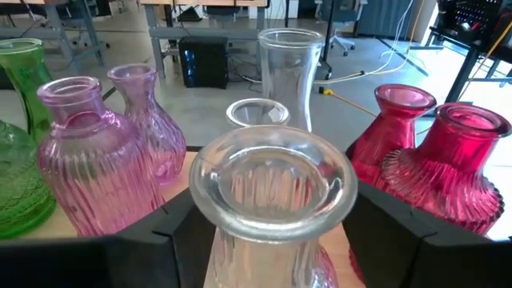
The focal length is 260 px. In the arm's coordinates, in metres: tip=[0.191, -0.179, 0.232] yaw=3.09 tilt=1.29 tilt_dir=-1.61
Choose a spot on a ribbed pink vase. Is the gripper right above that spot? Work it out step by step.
Ribbed pink vase: pixel (93, 157)
Spot straight below the gripper: (280, 186)
Error right in the picture: about -0.104 m
Error up in the picture: about 0.036 m
Picture right, in the arm's axes = (cos(yaw), sin(yaw)) = (cos(3.09), sin(3.09)) = (-0.999, 0.052)
Picture up, in the arm's axes = (-sin(yaw), cos(yaw)) = (-0.052, -0.999)
Move = error right * picture right + error up * picture up = -0.104 * (-0.999, 0.052) + 0.036 * (-0.052, -0.999) = (0.102, -0.041) m
New position = tip + move = (0.191, -0.179) + (0.102, -0.041) = (0.293, -0.220) m
Length of the move = sqrt(0.102^2 + (-0.041)^2) = 0.110 m
Lined up (within 0.02 m)? 0.110 >= 0.02, so no
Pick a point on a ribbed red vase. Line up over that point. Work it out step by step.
Ribbed red vase: pixel (404, 101)
Spot straight below the gripper: (280, 186)
Error right in the picture: about 0.101 m
Error up in the picture: about 0.098 m
Picture right, in the arm's axes = (cos(yaw), sin(yaw)) = (cos(3.09), sin(3.09)) = (-0.999, 0.052)
Picture up, in the arm's axes = (-sin(yaw), cos(yaw)) = (-0.052, -0.999)
Move = error right * picture right + error up * picture up = 0.101 * (-0.999, 0.052) + 0.098 * (-0.052, -0.999) = (-0.106, -0.093) m
New position = tip + move = (0.191, -0.179) + (-0.106, -0.093) = (0.085, -0.272) m
Length of the move = sqrt((-0.106)^2 + (-0.093)^2) = 0.141 m
Lined up before moving (within 0.02 m)? 0.141 >= 0.02, so no
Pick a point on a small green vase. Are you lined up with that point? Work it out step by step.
Small green vase: pixel (22, 60)
Spot straight below the gripper: (280, 186)
Error right in the picture: about -0.194 m
Error up in the picture: about 0.122 m
Picture right, in the arm's axes = (cos(yaw), sin(yaw)) = (cos(3.09), sin(3.09)) = (-0.999, 0.052)
Picture up, in the arm's axes = (-sin(yaw), cos(yaw)) = (-0.052, -0.999)
Move = error right * picture right + error up * picture up = -0.194 * (-0.999, 0.052) + 0.122 * (-0.052, -0.999) = (0.187, -0.132) m
New position = tip + move = (0.191, -0.179) + (0.187, -0.132) = (0.378, -0.311) m
Length of the move = sqrt(0.187^2 + (-0.132)^2) = 0.229 m
Lined up (within 0.02 m)? 0.229 >= 0.02, so no
